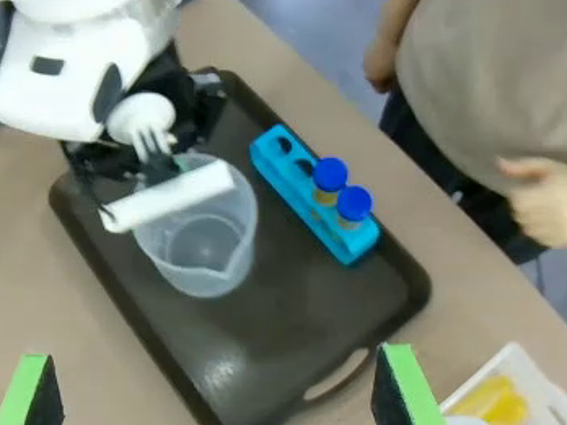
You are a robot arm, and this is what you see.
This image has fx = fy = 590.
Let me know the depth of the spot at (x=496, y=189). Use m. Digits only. 0.736
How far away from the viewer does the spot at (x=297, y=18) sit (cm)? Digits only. 197.2
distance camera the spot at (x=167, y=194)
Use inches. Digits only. 12.6
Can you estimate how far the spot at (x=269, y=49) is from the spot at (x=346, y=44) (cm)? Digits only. 120.5
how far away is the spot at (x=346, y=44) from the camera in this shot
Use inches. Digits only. 75.6
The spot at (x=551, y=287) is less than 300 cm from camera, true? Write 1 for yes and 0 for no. 1
